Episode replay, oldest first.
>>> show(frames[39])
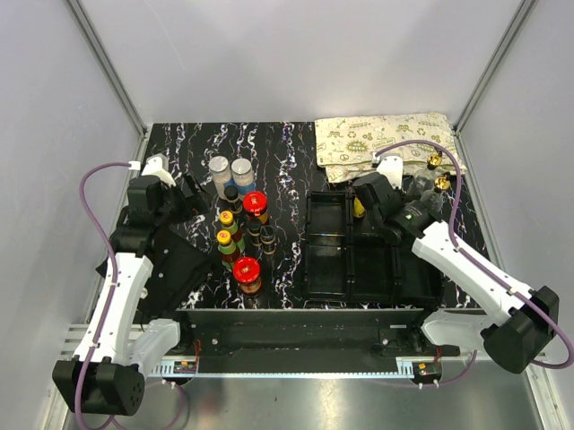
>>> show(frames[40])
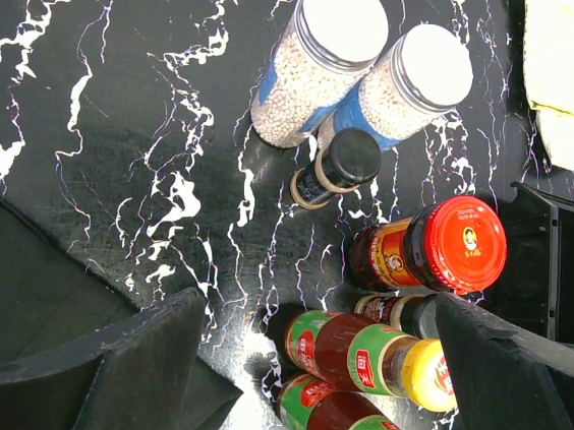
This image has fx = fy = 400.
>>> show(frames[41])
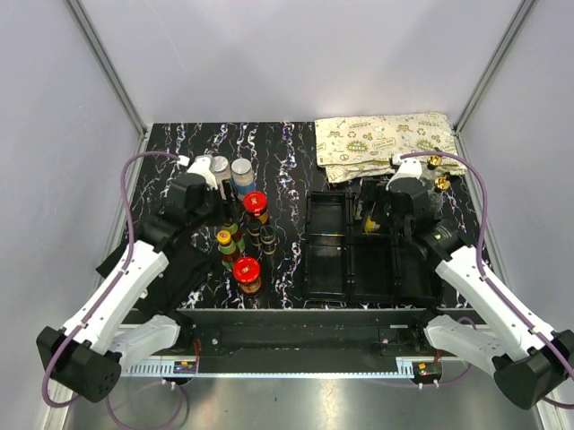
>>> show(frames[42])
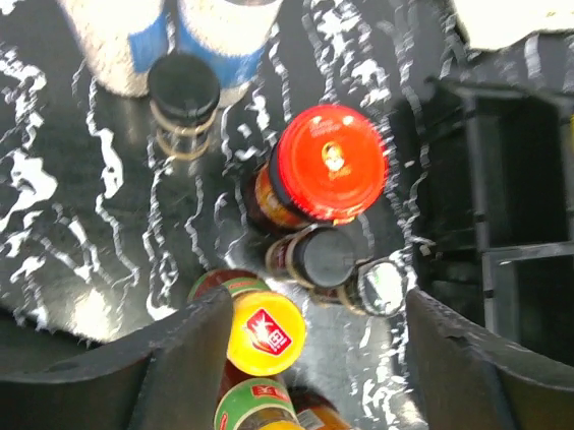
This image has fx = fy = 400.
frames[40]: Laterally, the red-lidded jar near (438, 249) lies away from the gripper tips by 0.074 meters right.
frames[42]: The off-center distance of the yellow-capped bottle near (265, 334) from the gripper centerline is 0.022 meters left.
